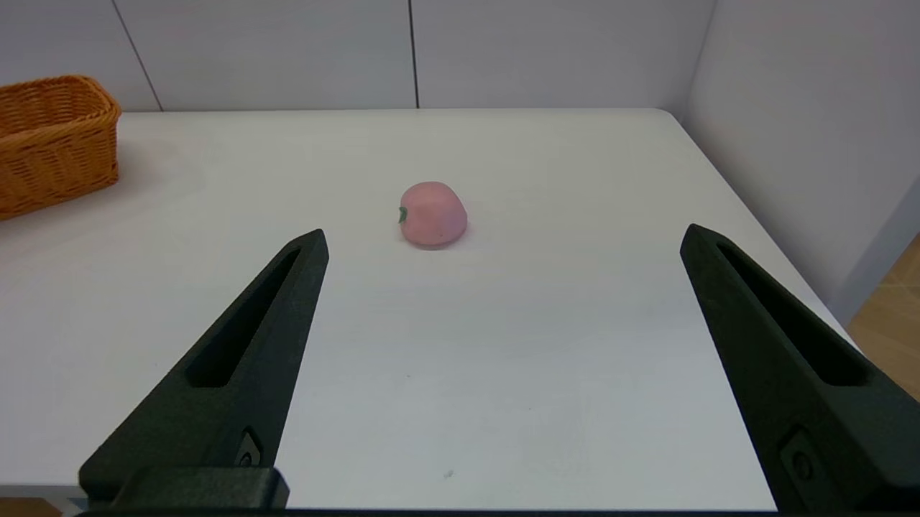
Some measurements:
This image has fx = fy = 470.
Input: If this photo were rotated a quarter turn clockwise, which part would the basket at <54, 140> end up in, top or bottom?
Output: Top
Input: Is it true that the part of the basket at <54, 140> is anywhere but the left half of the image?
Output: No
